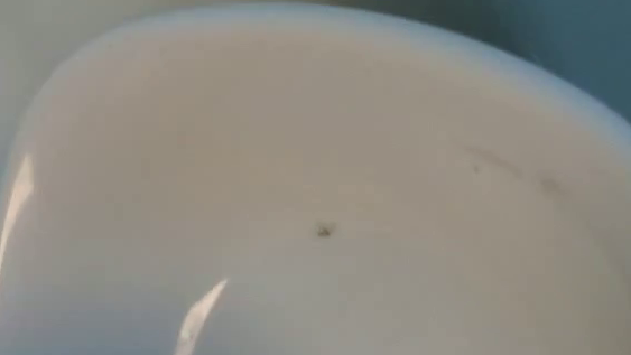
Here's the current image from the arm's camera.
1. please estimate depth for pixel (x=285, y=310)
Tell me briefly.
I'd estimate 16.0 cm.
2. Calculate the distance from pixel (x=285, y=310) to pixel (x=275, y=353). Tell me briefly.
The distance is about 0.7 cm.
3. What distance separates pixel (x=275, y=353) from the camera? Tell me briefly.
It's about 16.1 cm away.
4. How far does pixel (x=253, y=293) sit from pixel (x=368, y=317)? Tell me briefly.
2.0 cm or so.
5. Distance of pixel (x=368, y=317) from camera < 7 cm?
no
